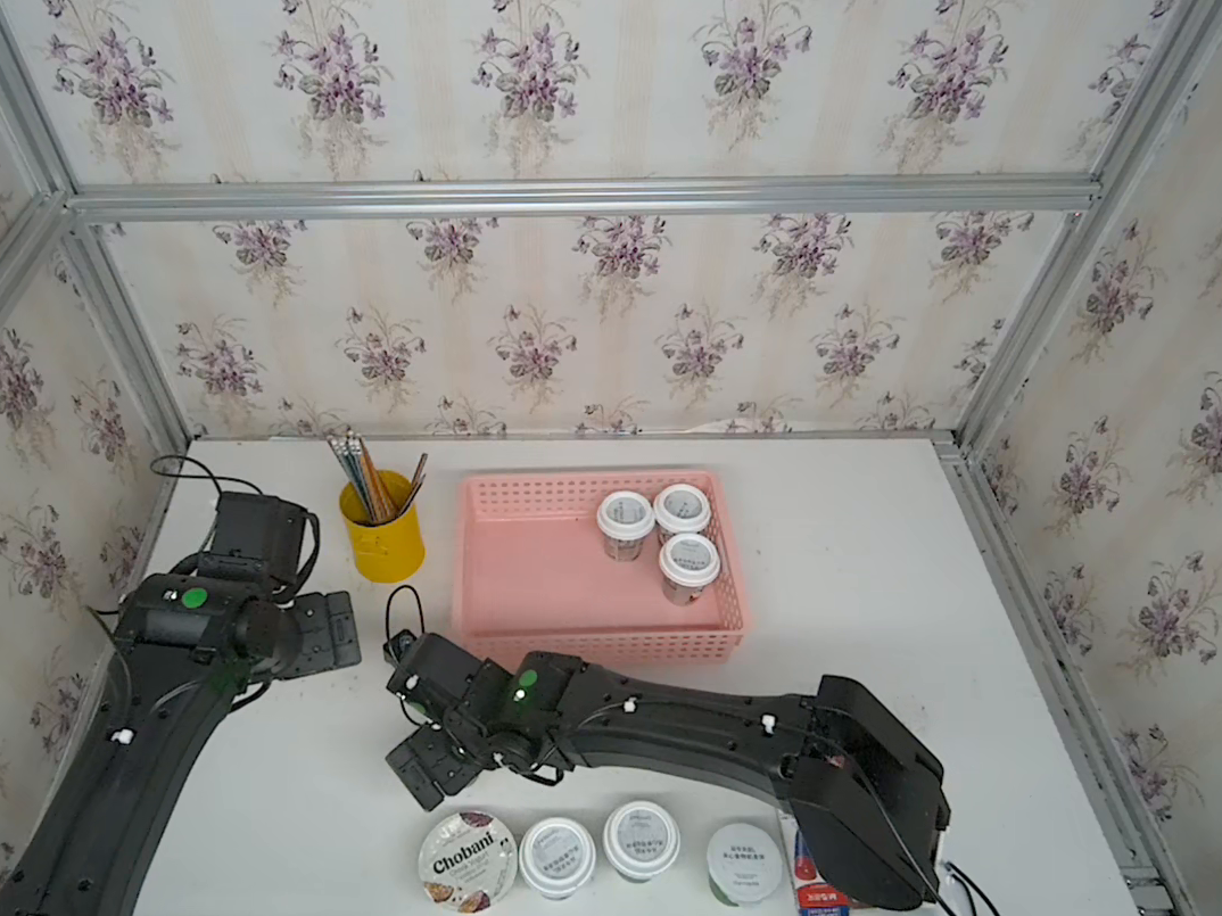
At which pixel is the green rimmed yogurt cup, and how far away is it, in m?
(742, 864), 0.789 m
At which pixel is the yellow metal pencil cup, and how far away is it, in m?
(391, 547), 1.002 m
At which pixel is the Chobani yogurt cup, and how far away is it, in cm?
(468, 860), 79.9 cm
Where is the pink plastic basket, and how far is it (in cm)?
(534, 574), 110.3 cm
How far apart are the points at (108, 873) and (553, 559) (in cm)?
72.2
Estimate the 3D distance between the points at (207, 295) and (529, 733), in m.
0.78
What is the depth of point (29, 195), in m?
0.92
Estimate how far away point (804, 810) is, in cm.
47.5
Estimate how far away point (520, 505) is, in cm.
111.2
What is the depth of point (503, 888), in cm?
77.8
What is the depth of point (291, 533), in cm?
62.0
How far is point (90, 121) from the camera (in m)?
0.90
